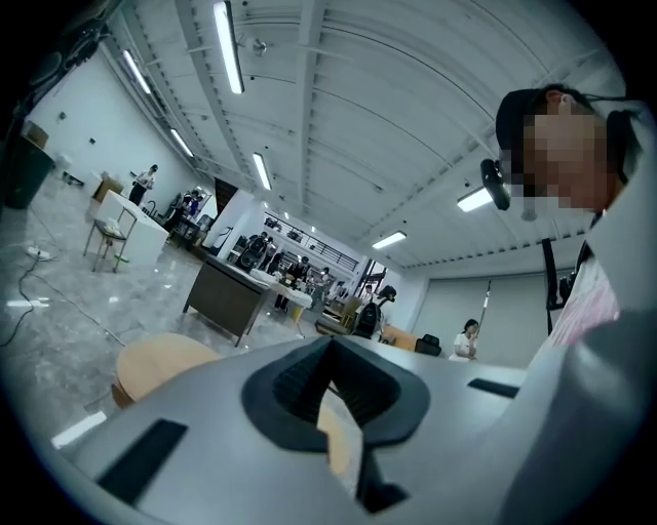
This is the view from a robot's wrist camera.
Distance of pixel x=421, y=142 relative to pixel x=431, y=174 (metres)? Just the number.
0.456
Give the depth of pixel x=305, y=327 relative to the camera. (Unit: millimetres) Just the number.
3262
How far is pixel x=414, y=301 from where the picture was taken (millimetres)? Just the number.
3638
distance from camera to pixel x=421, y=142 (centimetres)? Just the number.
119.7
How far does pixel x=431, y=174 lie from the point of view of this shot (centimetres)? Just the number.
149.8
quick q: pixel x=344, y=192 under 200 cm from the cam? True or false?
false
